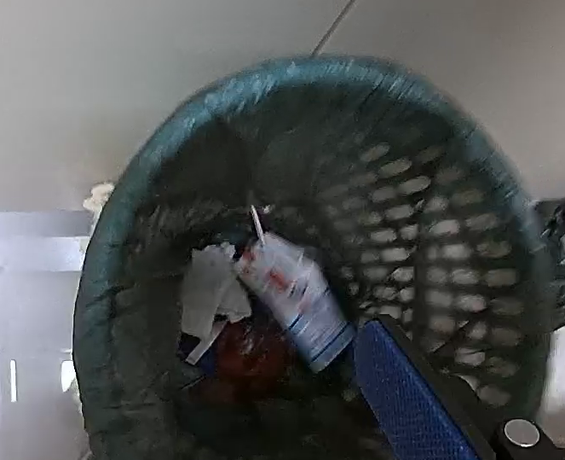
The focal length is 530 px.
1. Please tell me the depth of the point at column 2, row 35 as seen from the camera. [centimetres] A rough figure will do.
About 21cm from the camera.
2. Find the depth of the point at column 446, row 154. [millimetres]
That's 323mm.
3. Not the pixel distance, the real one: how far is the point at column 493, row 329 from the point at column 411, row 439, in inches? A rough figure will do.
They're about 11in apart.
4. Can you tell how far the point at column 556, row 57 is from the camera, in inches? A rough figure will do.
Roughly 11in from the viewpoint.
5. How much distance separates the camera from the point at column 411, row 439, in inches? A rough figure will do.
The point at column 411, row 439 sits about 4in away.
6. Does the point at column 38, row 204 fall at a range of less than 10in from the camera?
No
